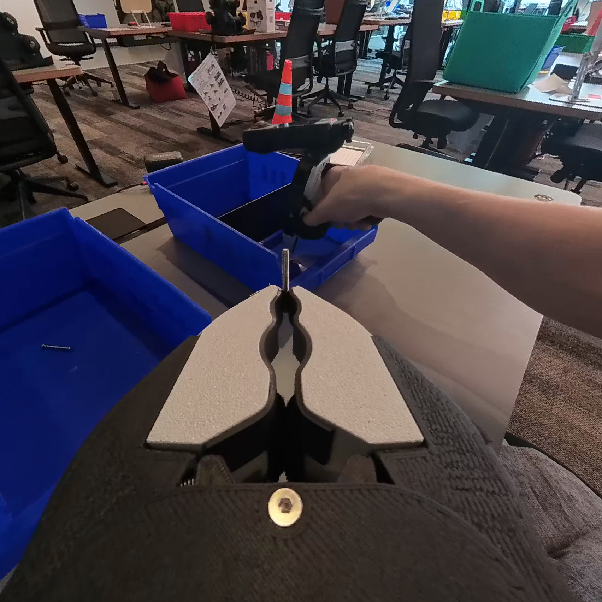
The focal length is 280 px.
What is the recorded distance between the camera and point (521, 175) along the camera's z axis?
2500 millimetres

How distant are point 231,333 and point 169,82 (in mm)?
4862

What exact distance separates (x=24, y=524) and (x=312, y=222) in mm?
366

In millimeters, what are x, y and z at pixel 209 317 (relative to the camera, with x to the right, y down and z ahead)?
(-80, 14, 238)

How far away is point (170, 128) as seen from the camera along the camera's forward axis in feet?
10.115

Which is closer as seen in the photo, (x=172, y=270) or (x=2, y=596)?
(x=2, y=596)

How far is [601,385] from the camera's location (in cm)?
116.8

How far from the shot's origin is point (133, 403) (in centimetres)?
6.9

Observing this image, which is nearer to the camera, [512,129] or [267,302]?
[267,302]

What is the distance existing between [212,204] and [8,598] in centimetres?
55.6

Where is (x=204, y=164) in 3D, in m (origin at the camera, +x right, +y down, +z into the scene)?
(-0.168, -0.231, 0.485)

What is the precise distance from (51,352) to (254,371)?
1.211 feet

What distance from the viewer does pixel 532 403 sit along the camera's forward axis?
1097 mm

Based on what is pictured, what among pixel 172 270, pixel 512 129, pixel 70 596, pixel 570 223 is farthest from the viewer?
pixel 512 129

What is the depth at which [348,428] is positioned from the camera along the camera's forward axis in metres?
0.066

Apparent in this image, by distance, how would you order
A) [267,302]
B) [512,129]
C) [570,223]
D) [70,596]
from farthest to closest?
[512,129]
[570,223]
[267,302]
[70,596]

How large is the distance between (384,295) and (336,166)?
0.183 m

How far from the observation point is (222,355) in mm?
86

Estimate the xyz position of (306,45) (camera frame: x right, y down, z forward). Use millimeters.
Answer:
(30, -2290, 2647)

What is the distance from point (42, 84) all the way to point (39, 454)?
658.7cm

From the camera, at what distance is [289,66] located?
1.872 m

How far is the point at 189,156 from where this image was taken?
2.572 meters

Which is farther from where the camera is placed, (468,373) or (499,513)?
(468,373)
